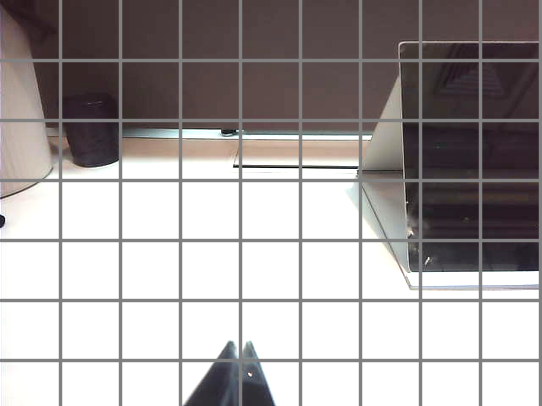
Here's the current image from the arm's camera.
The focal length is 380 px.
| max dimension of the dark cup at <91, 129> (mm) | 118 |
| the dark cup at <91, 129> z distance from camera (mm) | 589 |
